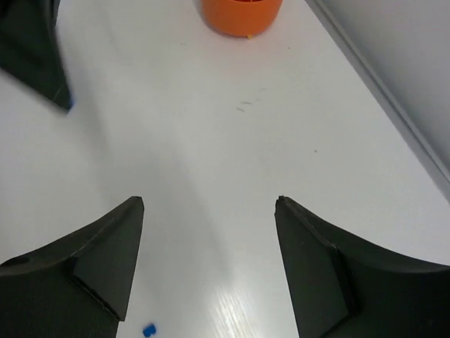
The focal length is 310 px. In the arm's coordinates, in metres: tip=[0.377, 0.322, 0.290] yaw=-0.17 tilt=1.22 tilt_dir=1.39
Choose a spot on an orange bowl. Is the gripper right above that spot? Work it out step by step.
Orange bowl: pixel (237, 19)
Where the gripper would land: (201, 251)
Error right in the image ≈ 0.055 m
Error up in the image ≈ 0.369 m
Image right, in the arm's axes = (cos(yaw), sin(yaw)) = (cos(-0.17), sin(-0.17)) = (0.986, -0.169)
Image up, in the arm's axes = (-sin(yaw), cos(yaw)) = (0.169, 0.986)
Move = error right * image right + error up * image up = 0.055 * (0.986, -0.169) + 0.369 * (0.169, 0.986) = (0.117, 0.355) m
Goal = tip + move = (0.377, 0.322) + (0.117, 0.355) = (0.494, 0.677) m
Distance to move = sqrt(0.117^2 + 0.355^2) = 0.374 m
Lined up (within 0.02 m)? 0.374 >= 0.02, so no
